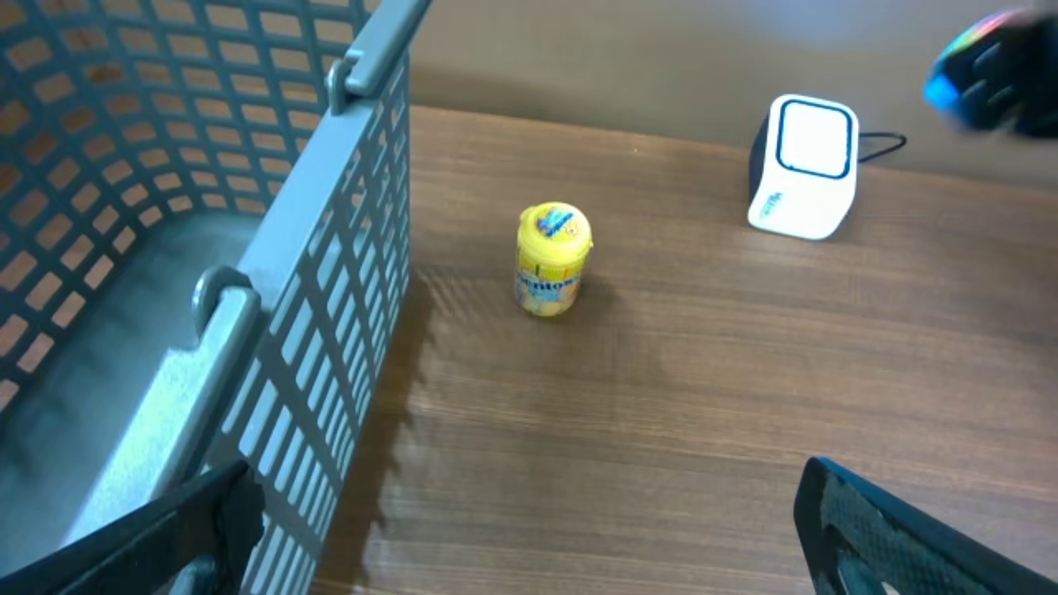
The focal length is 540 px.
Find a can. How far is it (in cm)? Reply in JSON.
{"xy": [552, 230], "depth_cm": 40.6}
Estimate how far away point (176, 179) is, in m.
0.453
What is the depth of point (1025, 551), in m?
0.384
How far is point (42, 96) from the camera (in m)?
0.353
